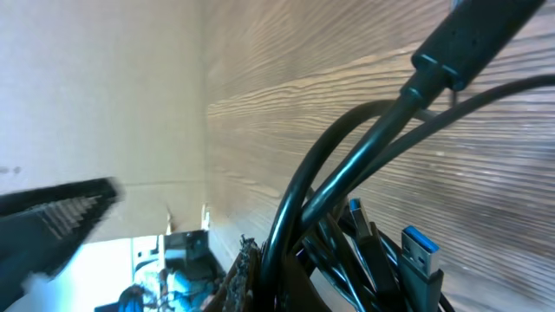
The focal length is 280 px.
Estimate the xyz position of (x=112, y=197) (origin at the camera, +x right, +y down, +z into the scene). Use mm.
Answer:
(-113, 30, 195)

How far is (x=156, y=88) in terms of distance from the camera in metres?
0.78

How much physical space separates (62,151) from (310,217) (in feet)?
2.67

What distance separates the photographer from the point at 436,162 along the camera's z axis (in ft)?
0.68

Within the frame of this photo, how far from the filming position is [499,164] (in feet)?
0.56

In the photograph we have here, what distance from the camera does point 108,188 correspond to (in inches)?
7.64

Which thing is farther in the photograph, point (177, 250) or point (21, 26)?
point (177, 250)

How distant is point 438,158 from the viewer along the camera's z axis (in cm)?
20.6

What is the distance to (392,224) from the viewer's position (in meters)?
0.24

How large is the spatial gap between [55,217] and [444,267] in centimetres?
27.2

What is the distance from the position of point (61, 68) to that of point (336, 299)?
2.585 feet

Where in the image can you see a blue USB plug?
(421,254)

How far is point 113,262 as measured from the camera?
10.168ft

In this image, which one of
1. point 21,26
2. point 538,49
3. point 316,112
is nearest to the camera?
point 538,49

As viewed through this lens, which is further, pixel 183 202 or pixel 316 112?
pixel 183 202

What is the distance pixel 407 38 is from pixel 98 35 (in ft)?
2.50

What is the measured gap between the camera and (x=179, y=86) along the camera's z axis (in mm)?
803

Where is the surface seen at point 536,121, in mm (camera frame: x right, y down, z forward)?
(146, -18, 156)
